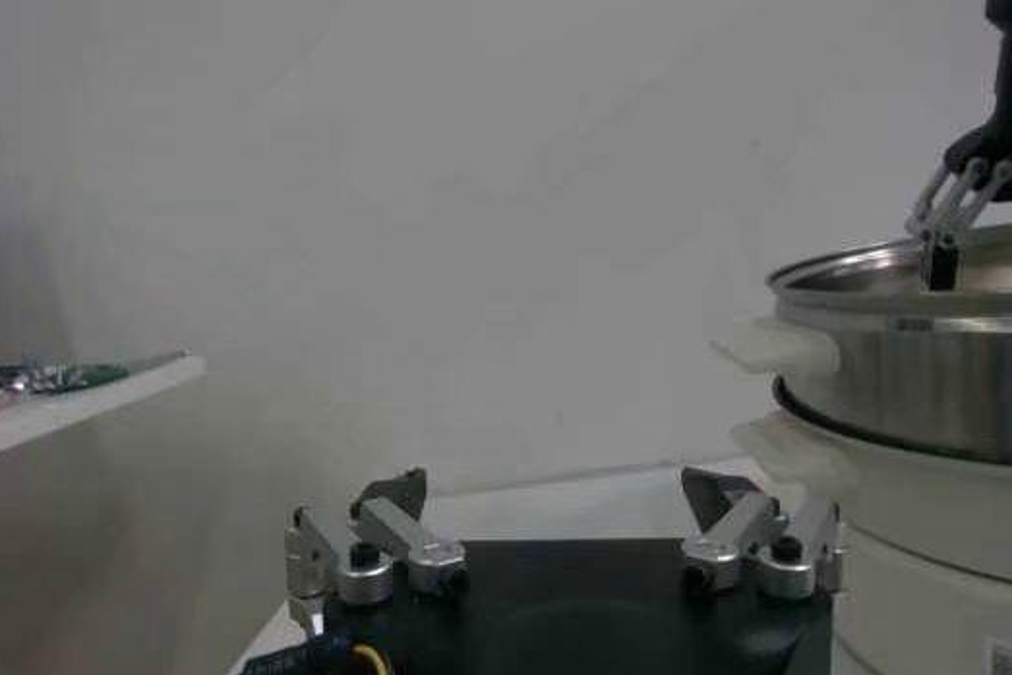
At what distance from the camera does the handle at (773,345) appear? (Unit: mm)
338mm or so.
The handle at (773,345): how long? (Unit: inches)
Roughly 2.4in at its longest.
